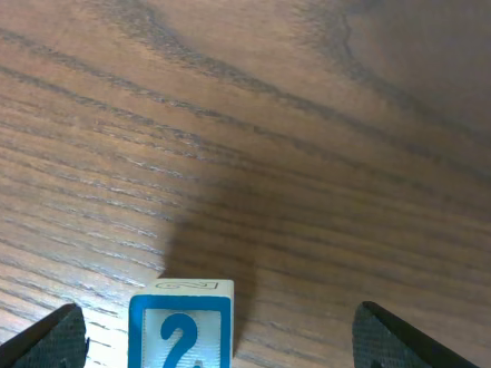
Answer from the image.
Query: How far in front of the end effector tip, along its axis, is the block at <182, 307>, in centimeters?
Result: 0.9cm.
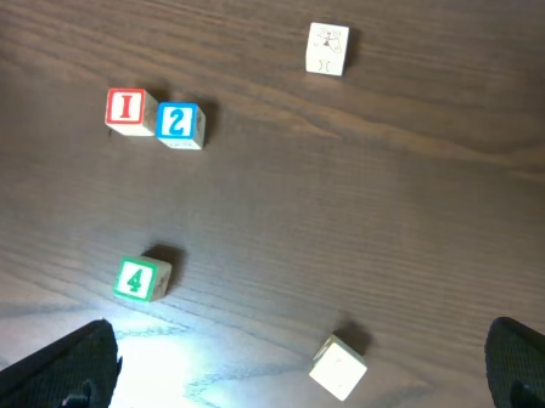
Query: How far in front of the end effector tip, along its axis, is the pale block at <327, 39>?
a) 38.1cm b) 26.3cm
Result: b
